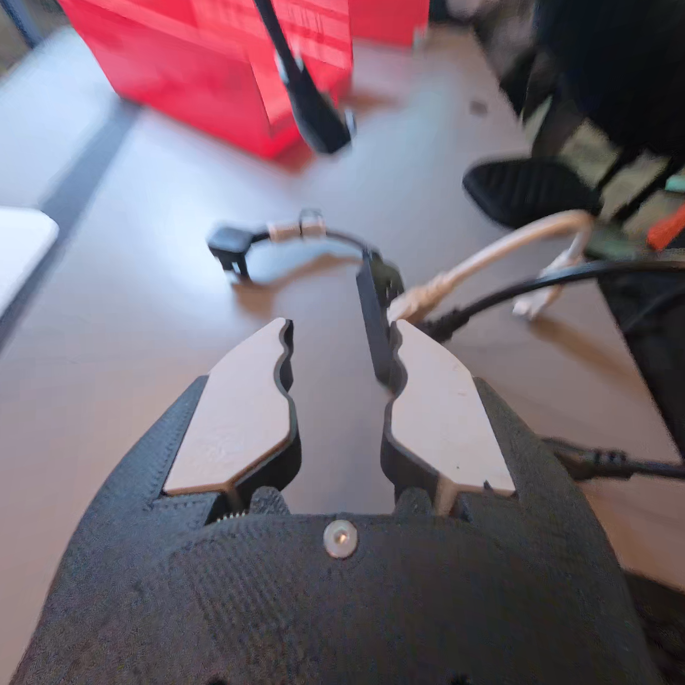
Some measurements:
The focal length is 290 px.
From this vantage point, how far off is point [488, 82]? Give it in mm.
554
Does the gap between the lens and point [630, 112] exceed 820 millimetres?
no
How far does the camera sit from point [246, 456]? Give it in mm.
68
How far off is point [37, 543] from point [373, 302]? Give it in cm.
27.7
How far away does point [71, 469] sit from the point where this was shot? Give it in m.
0.195
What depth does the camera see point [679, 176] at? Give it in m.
1.806
